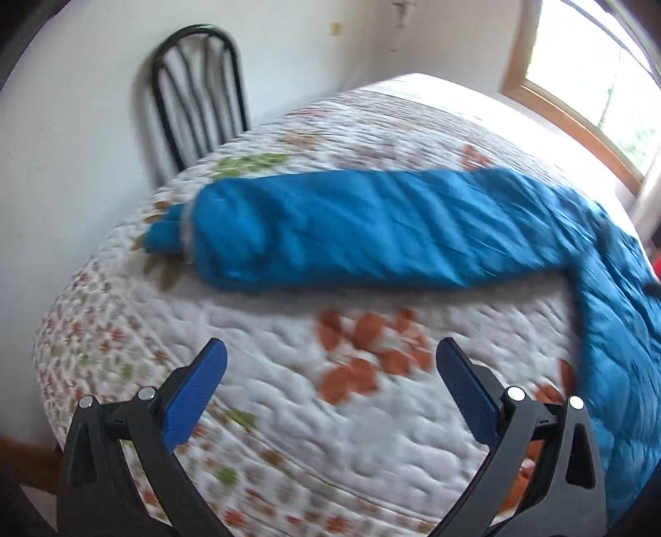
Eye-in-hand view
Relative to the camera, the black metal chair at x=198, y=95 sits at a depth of 55.2 centimetres.
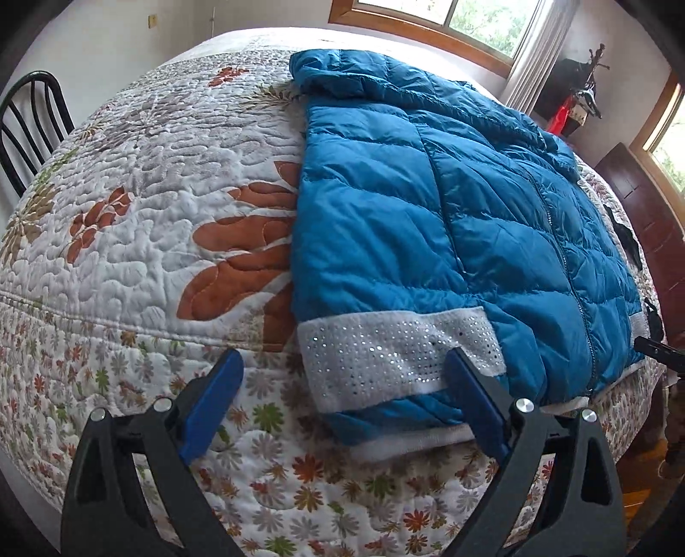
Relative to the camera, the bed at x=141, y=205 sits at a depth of 14.9 centimetres.
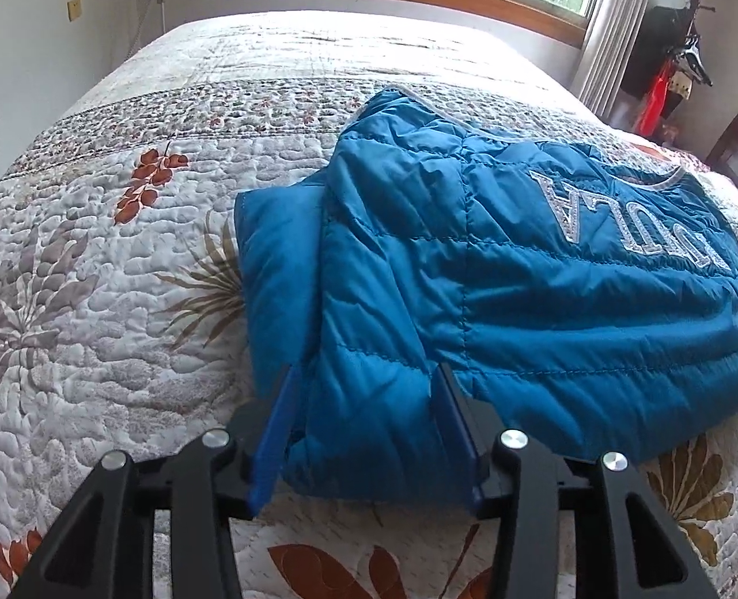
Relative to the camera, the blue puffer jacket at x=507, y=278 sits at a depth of 14.4 centimetres.
